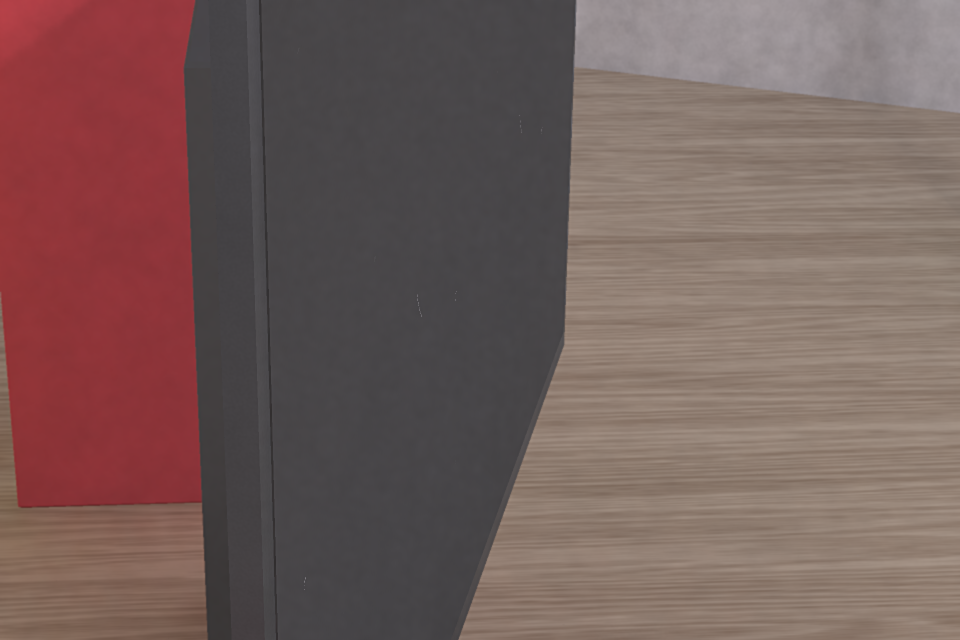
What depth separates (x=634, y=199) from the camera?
3540mm

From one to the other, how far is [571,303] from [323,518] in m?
2.573

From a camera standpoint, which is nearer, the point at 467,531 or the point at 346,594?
the point at 346,594

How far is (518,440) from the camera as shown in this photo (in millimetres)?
856

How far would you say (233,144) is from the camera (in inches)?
16.03

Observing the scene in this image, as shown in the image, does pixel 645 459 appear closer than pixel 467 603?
No

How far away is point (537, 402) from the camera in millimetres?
911

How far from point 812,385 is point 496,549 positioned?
672 millimetres

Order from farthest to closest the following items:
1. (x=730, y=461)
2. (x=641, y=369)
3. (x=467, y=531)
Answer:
(x=641, y=369)
(x=730, y=461)
(x=467, y=531)

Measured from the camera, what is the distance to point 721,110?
4.089m

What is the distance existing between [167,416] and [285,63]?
198.1cm

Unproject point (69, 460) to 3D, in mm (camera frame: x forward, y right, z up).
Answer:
(2380, -501, -172)

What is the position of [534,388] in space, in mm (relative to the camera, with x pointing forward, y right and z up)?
(895, 25, -31)

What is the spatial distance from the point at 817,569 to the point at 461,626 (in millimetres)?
1613

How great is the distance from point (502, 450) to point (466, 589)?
83 millimetres

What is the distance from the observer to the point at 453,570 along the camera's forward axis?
2.327 feet

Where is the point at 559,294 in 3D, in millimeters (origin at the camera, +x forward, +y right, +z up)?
(961, 39, 13)

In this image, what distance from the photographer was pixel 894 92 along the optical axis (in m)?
4.140

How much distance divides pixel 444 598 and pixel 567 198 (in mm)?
315

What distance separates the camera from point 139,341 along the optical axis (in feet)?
7.644

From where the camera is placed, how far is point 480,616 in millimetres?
2183

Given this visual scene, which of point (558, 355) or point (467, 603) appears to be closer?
point (467, 603)

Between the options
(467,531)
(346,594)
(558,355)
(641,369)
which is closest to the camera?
(346,594)
